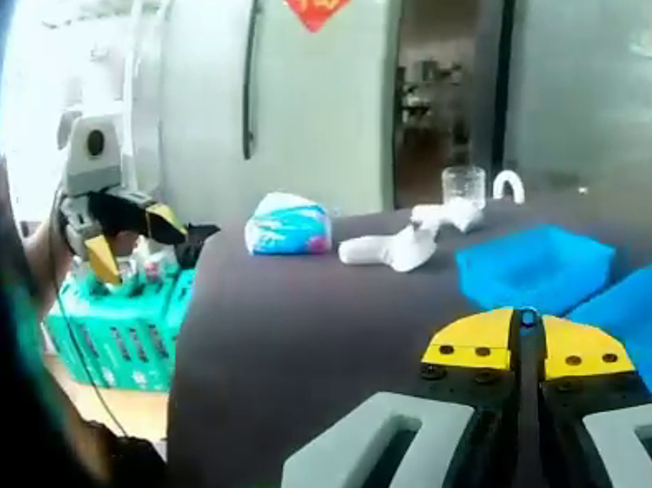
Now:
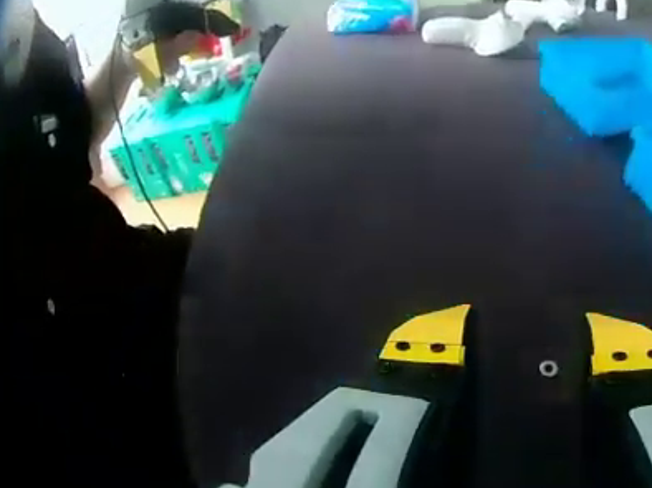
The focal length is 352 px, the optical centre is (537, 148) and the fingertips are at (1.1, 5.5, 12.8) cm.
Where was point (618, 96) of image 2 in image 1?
[539, 286]
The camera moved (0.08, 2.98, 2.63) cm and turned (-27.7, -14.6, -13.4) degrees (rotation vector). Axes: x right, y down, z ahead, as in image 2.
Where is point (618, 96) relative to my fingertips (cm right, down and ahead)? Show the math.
In image 1: (539, 286)
Lens distortion: too large to triangulate
Depth by eye ≈ 31.3 cm
Right of the camera ≈ 7.4 cm
Down from the camera ≈ -4.8 cm
Offset = (right, down, depth) - fingertips = (7.4, -4.8, 31.3) - (1.1, 5.5, 12.8) = (6.3, -10.3, 18.5) cm
Between the fingers? no
